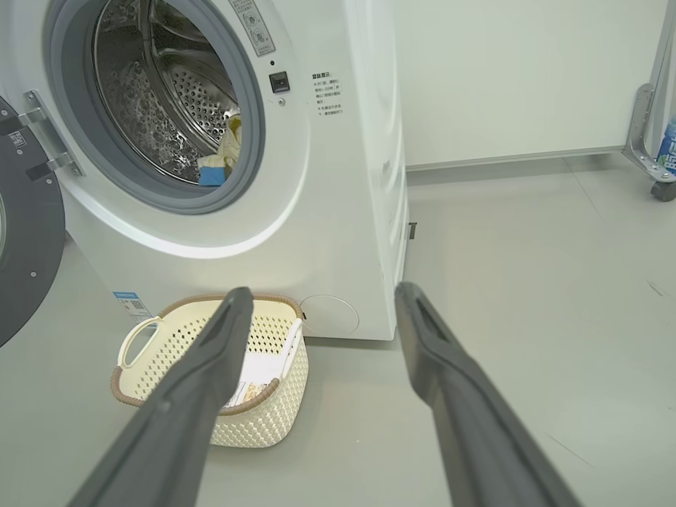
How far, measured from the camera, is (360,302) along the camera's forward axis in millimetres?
581

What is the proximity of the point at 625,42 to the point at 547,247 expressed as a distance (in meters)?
0.517

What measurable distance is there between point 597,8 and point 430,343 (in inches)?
41.62

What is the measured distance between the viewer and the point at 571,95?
0.896 m

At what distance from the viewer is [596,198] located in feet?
2.944

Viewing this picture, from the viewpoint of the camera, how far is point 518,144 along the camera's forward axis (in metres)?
0.984

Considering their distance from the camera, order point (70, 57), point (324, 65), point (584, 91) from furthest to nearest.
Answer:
point (584, 91), point (70, 57), point (324, 65)

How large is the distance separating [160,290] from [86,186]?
225 mm

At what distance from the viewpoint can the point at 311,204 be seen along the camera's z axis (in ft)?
1.590

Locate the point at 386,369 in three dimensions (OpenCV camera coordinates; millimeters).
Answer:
(80, 196, 609)

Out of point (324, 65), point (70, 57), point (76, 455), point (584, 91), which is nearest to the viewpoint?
point (324, 65)

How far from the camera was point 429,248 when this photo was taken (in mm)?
865

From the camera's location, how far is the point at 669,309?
604mm

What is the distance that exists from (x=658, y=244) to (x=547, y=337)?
36.3cm

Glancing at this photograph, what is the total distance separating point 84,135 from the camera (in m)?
0.512

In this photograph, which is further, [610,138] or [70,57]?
[610,138]

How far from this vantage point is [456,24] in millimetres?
838

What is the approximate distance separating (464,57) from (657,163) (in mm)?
531

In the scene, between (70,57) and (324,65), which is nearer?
(324,65)

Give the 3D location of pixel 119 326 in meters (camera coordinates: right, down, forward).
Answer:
(-0.531, 0.178, 0.846)

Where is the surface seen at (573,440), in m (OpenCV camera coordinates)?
(0.305, 0.243, 0.471)

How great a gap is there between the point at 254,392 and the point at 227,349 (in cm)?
58.4
